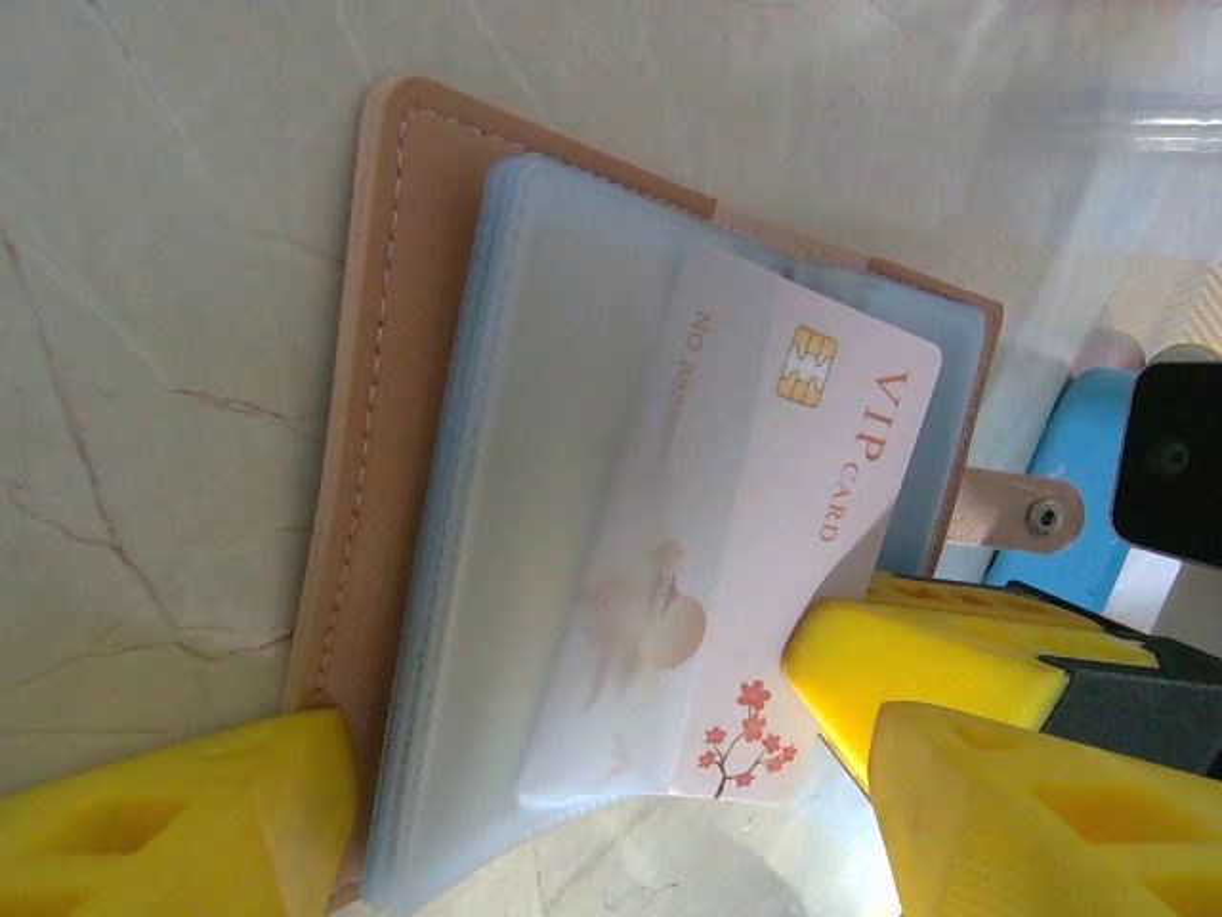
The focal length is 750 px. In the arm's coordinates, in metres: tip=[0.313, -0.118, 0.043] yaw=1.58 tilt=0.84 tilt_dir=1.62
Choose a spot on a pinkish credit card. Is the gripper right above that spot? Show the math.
Pinkish credit card: pixel (764, 554)
Where the gripper would land: (526, 691)
Gap right in the picture ~ 0.043 m
Gap up in the picture ~ 0.007 m
Picture right, in the arm's axes = (cos(yaw), sin(yaw)) = (cos(1.58), sin(1.58)) = (-0.009, 1.000)
Picture up, in the arm's axes = (-sin(yaw), cos(yaw)) = (-1.000, -0.009)
Move = gap right * picture right + gap up * picture up = 0.043 * (-0.009, 1.000) + 0.007 * (-1.000, -0.009) = (-0.007, 0.043) m
Target = tip + move = (0.313, -0.118) + (-0.007, 0.043) = (0.306, -0.075) m
Distance to move = sqrt((-0.007)**2 + 0.043**2) = 0.044 m
Lined up (within 0.02 m)? 0.044 >= 0.02, so no
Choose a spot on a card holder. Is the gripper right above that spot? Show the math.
Card holder: pixel (363, 478)
Where the gripper would land: (526, 691)
Gap right in the picture ~ -0.015 m
Gap up in the picture ~ 0.034 m
Picture right, in the arm's axes = (cos(yaw), sin(yaw)) = (cos(1.58), sin(1.58)) = (-0.009, 1.000)
Picture up, in the arm's axes = (-sin(yaw), cos(yaw)) = (-1.000, -0.009)
Move = gap right * picture right + gap up * picture up = -0.015 * (-0.009, 1.000) + 0.034 * (-1.000, -0.009) = (-0.034, -0.015) m
Target = tip + move = (0.313, -0.118) + (-0.034, -0.015) = (0.279, -0.133) m
Distance to move = sqrt((-0.034)**2 + (-0.015)**2) = 0.037 m
Lined up (within 0.02 m)? 0.037 >= 0.02, so no
